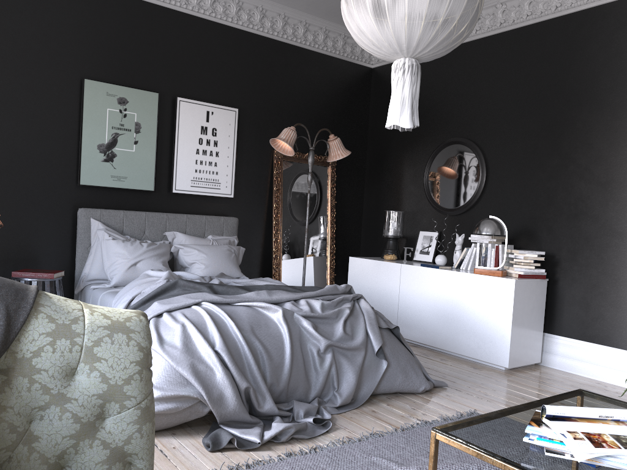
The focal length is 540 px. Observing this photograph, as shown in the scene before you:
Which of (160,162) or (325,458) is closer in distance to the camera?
(325,458)

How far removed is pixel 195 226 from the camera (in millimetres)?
6083

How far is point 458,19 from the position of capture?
279 centimetres

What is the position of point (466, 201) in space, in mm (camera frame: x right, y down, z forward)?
(1771, -513, 6294)

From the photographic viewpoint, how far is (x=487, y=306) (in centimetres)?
530

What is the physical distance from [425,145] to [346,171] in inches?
47.4

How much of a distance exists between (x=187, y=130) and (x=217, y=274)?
1.87 meters

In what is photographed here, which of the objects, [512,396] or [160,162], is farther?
[160,162]

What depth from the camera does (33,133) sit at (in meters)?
5.21

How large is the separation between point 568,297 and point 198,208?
160 inches

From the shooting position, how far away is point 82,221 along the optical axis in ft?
17.7

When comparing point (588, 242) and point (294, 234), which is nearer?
point (588, 242)

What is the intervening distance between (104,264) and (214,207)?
5.23ft

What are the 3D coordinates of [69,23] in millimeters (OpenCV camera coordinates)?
(-2394, -2182, 5326)

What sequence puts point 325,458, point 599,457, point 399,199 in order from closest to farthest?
point 599,457
point 325,458
point 399,199

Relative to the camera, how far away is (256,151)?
6672 mm

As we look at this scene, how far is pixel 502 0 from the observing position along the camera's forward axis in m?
5.90

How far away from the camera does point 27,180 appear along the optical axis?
5.21 m

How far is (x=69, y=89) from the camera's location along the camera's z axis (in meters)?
5.37

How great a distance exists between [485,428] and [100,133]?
4.83 meters

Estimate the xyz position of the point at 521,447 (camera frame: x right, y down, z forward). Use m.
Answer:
(0.73, 0.70, 1.90)

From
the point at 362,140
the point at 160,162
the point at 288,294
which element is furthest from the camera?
the point at 362,140

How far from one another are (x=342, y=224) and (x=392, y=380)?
367cm
